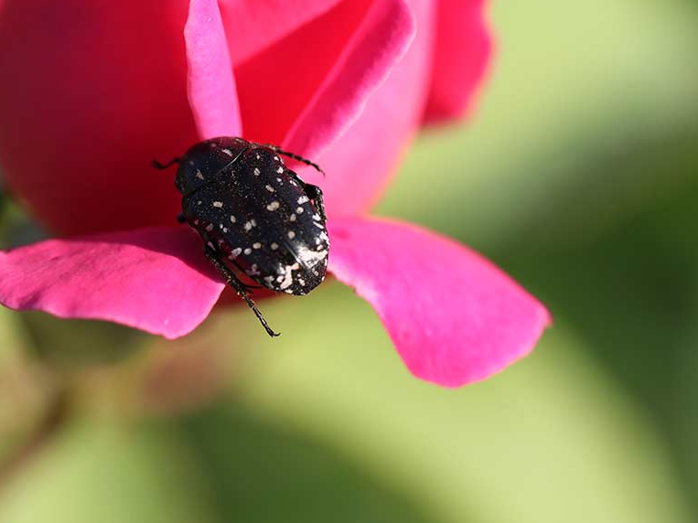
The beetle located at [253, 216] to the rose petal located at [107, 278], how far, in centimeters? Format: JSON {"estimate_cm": 1.4}
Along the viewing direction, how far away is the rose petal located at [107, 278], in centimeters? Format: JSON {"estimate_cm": 9.5}
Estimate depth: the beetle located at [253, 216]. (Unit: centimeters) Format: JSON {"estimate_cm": 10.6}
